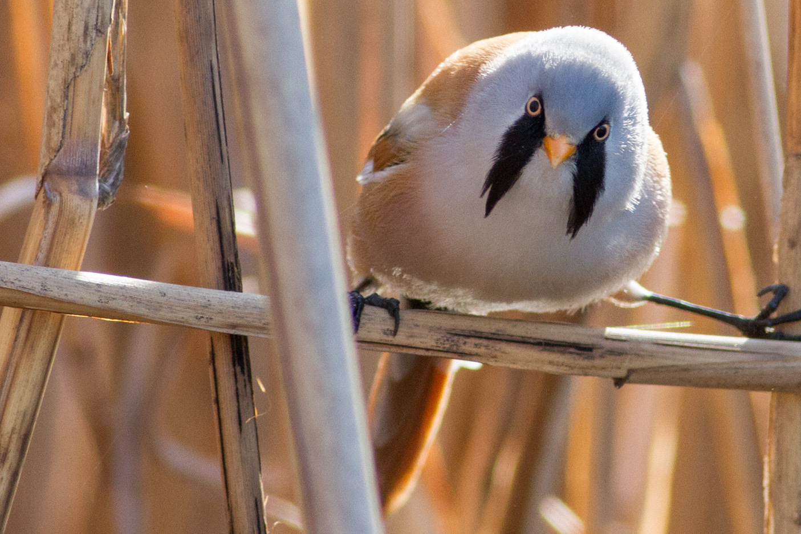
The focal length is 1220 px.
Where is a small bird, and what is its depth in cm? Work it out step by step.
Pixel: (510, 206)
Endpoints: (377, 466), (624, 47)
Span in pixels = sqrt((624 - 377)**2 + (466 - 47)**2) = 486 px
Actual span ~ 8.8 cm
Distance = focal length * actual span / span in pixels = 1220 * 8.8 / 486 = 22.1 cm
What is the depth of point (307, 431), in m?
0.126
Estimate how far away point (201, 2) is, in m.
0.182
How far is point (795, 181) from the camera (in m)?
0.183
